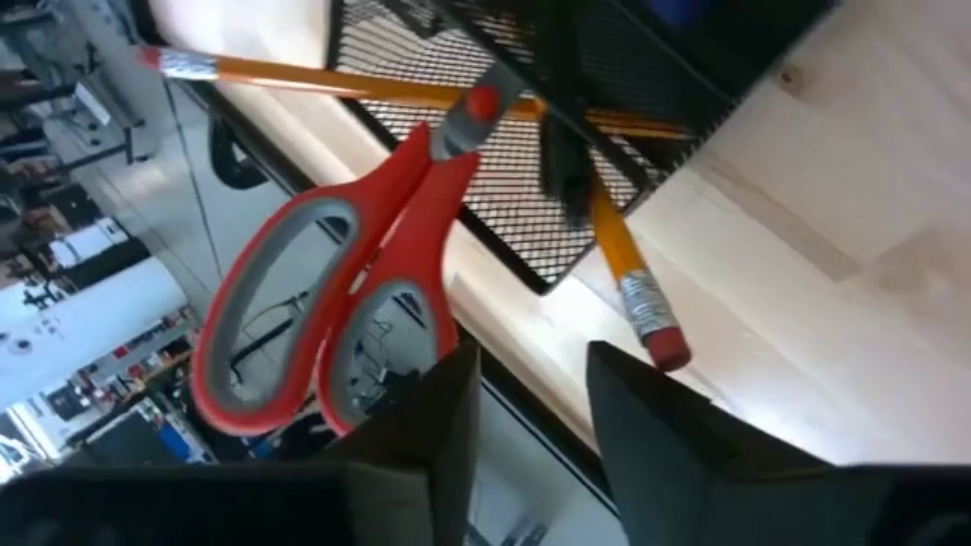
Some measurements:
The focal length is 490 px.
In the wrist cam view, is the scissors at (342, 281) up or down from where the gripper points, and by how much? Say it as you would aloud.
Up nine millimetres

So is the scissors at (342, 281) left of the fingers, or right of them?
Left

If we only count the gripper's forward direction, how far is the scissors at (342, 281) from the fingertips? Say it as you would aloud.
Twenty-nine millimetres

